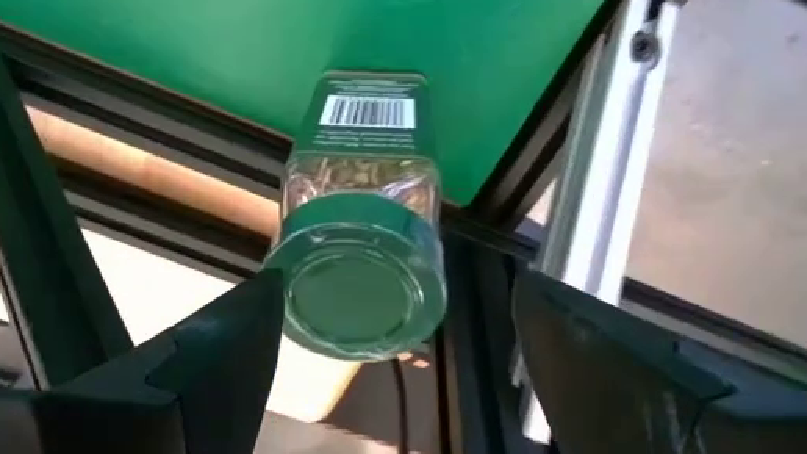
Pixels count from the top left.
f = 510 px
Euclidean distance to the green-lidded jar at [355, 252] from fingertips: 0.4 inches
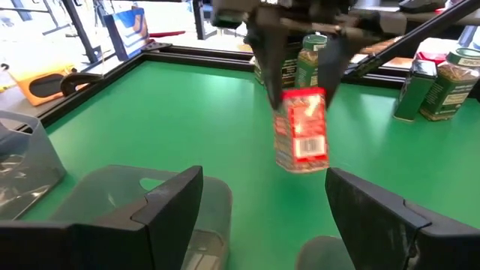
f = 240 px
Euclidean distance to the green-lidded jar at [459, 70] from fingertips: 15.8 inches
